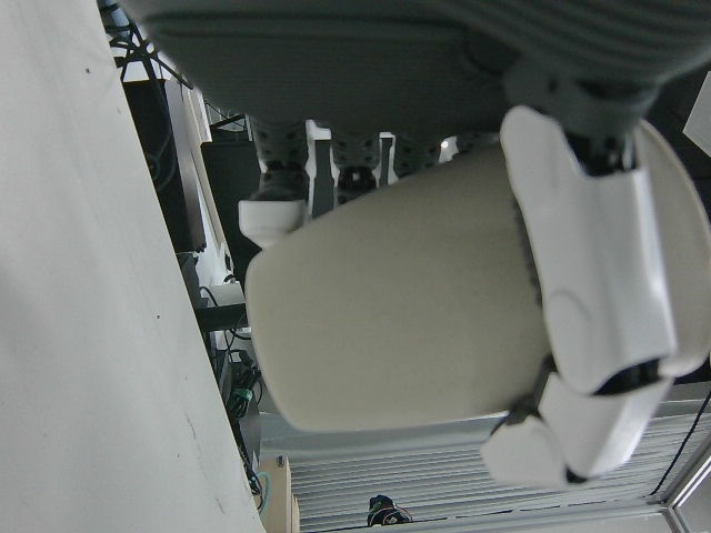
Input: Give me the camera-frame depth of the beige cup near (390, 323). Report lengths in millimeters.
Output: Around 112 mm
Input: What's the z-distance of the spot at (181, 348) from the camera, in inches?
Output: Around 24 in
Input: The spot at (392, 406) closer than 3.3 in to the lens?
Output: No
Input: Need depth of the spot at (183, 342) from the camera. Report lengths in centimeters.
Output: Around 61 cm
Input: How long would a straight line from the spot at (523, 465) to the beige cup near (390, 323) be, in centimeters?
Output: Around 4 cm
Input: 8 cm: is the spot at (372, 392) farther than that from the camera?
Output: Yes
